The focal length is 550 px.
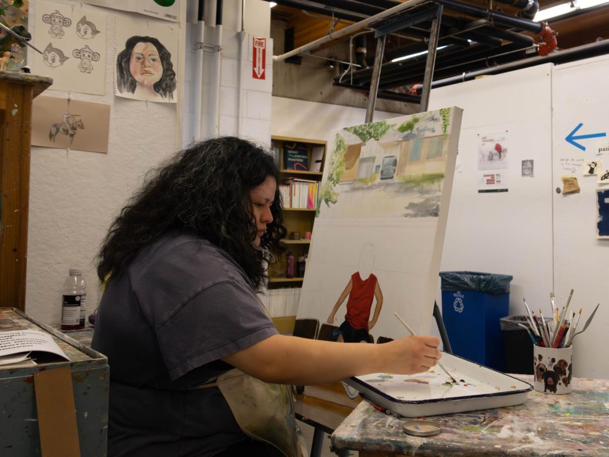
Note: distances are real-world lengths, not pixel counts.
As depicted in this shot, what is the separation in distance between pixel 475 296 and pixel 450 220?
0.67m

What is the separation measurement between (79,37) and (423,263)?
169 cm

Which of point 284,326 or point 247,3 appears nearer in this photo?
point 247,3

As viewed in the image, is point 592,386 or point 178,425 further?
point 592,386

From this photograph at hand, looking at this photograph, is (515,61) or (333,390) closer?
(333,390)

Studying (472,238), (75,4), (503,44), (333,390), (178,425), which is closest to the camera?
(178,425)

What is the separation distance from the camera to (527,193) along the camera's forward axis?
3.27 meters

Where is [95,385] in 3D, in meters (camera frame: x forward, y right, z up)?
(0.91, -0.35, -0.26)

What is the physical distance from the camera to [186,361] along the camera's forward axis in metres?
1.03

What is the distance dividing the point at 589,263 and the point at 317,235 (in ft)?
5.32

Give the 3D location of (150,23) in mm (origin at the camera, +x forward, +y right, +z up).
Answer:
(2448, -689, 920)

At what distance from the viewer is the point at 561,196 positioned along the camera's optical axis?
3.10 meters

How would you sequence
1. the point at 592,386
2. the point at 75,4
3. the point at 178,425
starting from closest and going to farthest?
the point at 178,425
the point at 592,386
the point at 75,4

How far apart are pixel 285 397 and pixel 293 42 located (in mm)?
5356

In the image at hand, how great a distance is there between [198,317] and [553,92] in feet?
9.27

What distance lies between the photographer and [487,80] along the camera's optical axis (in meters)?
3.47

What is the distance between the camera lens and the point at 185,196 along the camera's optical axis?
1.26 m

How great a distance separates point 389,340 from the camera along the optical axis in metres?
1.89

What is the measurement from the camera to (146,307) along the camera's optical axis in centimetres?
109

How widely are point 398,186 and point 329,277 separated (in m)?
0.48

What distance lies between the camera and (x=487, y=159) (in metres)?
3.47

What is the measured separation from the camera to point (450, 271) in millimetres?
3736

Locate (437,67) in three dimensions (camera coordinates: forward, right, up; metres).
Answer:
(5.47, 1.33, 1.61)
